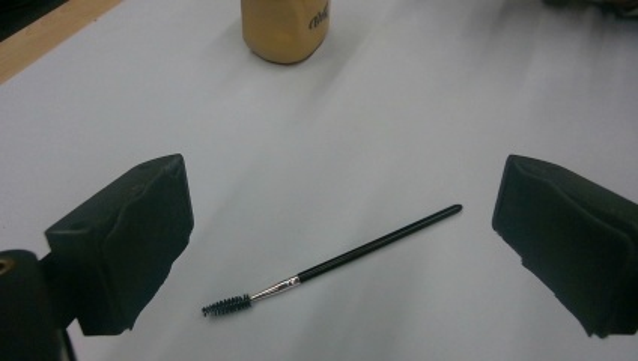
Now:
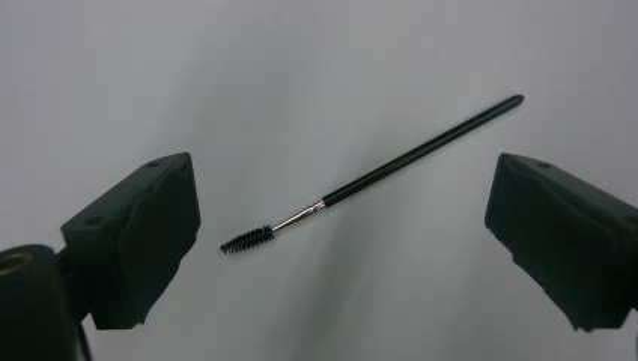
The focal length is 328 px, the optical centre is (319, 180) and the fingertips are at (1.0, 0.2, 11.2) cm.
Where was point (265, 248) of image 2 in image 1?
[243, 315]
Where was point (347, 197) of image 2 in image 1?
[321, 273]
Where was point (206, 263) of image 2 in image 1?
[186, 324]
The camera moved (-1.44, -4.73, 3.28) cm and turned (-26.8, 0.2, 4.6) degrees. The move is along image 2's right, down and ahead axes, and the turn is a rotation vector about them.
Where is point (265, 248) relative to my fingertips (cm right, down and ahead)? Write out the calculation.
Match in image 1: (243, 315)
Lens distortion: small
Corrected for the turn = (243, 315) rotated by (26.8, -0.2, -4.6) degrees = (252, 160)
Parallax in y = 160 - 248 = -88 px
Pixels from centre = 160 - 180 = -20 px
Depth = (focal length × move down - pixels from centre × move ahead) / parallax = (328 × (-4.73) - (-20) × 3.28) / (-88) = (-1551.44 - (-65.6)) / (-88) = -1485.84 / (-88) = 16.9 cm
Right of the camera = (x - centre x) × depth / focal length = (265 - 319) × 16.9 / 328 = -2.8 cm
Down from the camera = (y - centre y) × depth / focal length = (248 - 180) × 16.9 / 328 = 3.5 cm
From the fingertips = (right, down, depth) - fingertips = (-2.8, 3.5, 16.9) - (1.0, 0.2, 11.2) = (-3.8, 3.3, 5.7) cm
Would the fingertips close on that exact spot? no
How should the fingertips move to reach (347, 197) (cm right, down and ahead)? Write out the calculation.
Match in image 1: (321, 273)
Lens distortion: small
Corrected for the turn = (321, 273) rotated by (26.8, -0.2, -4.6) degrees = (321, 116)
Parallax in y = 116 - 197 = -81 px
Pixels from centre = 116 - 180 = -64 px
Depth = (focal length × move down - pixels from centre × move ahead) / parallax = (328 × (-4.73) - (-64) × 3.28) / (-81) = (-1551.44 - (-209.92)) / (-81) = -1341.52 / (-81) = 16.6 cm
Right of the camera = (x - centre x) × depth / focal length = (347 - 319) × 16.6 / 328 = 1.4 cm
Down from the camera = (y - centre y) × depth / focal length = (197 - 180) × 16.6 / 328 = 0.9 cm
From the fingertips = (right, down, depth) - fingertips = (1.4, 0.9, 16.6) - (1.0, 0.2, 11.2) = (0.4, 0.7, 5.4) cm
Would the fingertips close on that exact spot? no
